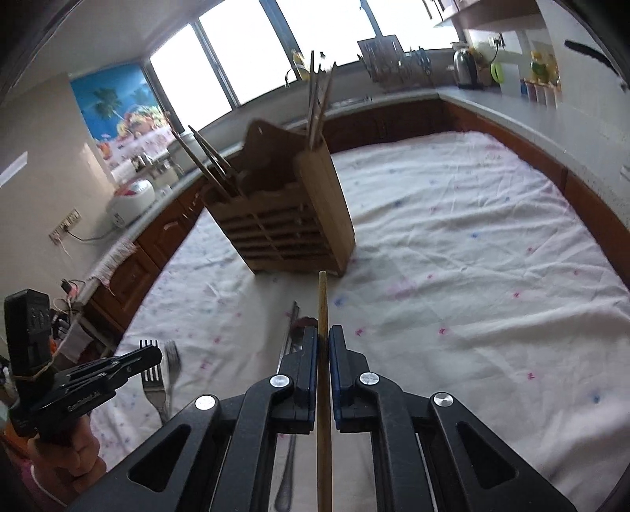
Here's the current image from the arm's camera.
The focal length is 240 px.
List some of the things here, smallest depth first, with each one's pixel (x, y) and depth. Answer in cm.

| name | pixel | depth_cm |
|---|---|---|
| wooden utensil holder | [290, 213] | 23.0 |
| white rice cooker | [131, 200] | 101.0 |

